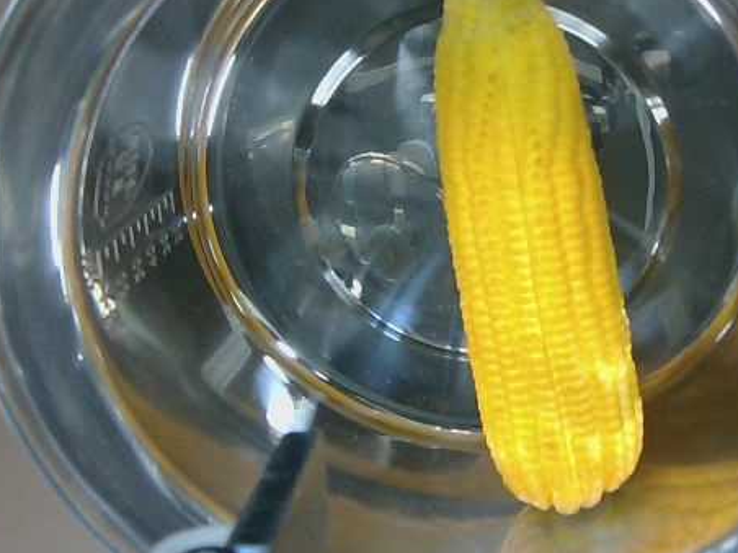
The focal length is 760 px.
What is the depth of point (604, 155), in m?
0.26
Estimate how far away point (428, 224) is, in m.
0.27
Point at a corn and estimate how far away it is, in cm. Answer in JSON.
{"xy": [534, 260], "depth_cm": 20.3}
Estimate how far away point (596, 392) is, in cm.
21.8
